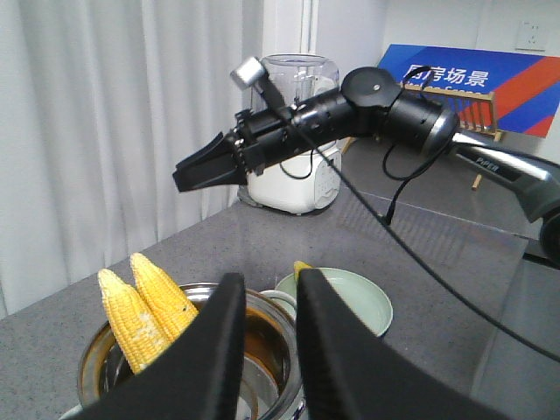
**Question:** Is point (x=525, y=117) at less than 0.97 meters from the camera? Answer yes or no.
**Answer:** No.

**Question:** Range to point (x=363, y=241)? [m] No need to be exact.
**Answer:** 0.96

